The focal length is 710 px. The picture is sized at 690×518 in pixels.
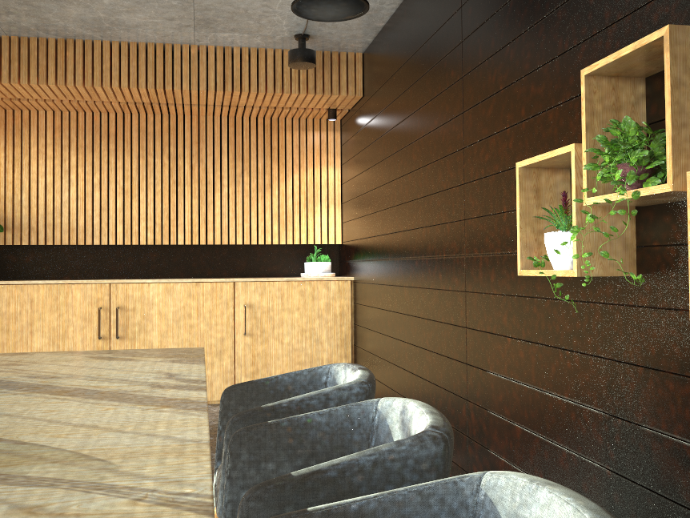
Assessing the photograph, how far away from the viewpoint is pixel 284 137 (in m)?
7.97

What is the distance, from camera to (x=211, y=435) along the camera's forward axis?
19.1 feet

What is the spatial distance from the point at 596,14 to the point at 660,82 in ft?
1.81

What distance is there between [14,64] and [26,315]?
7.73 ft

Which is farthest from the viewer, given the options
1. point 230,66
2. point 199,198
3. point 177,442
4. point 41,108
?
point 199,198

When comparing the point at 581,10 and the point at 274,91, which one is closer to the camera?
the point at 581,10

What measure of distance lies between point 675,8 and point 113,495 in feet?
7.57

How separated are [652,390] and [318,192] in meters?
5.77

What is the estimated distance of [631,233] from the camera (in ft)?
8.73

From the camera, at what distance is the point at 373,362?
6.67 m

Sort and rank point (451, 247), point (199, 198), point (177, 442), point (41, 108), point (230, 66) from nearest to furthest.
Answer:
point (177, 442) < point (451, 247) < point (230, 66) < point (41, 108) < point (199, 198)

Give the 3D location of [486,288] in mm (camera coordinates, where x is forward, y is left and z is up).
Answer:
(4043, -800, -167)

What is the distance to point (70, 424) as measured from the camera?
2.02 m

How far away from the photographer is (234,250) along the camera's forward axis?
26.4ft

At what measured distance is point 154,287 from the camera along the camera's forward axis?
279 inches

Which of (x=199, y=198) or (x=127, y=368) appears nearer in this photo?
(x=127, y=368)

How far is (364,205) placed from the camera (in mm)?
6977

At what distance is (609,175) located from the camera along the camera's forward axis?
90.6 inches

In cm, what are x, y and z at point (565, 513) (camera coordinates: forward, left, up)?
(130, -40, -46)

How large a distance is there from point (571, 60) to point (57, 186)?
19.5 feet

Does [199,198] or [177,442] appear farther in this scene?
[199,198]

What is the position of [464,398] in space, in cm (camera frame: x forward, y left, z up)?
(439, -73, -85)

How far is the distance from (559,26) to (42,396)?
2.64 m
